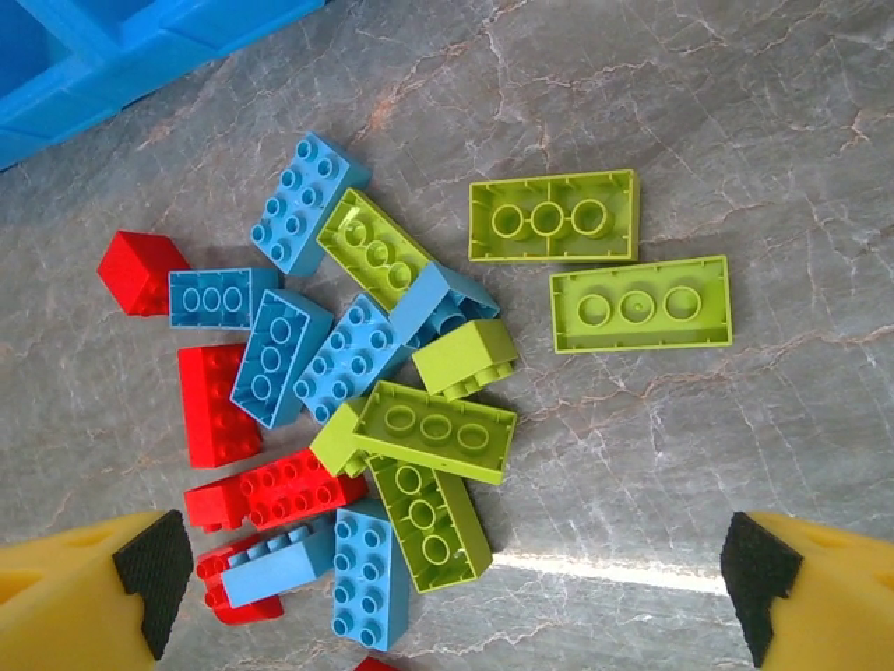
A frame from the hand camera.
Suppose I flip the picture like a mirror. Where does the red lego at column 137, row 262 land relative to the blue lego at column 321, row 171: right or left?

Right.

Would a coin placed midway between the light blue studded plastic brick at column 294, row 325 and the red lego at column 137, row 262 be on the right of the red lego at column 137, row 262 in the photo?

Yes.

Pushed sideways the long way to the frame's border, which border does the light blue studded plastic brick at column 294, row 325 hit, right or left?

Right.

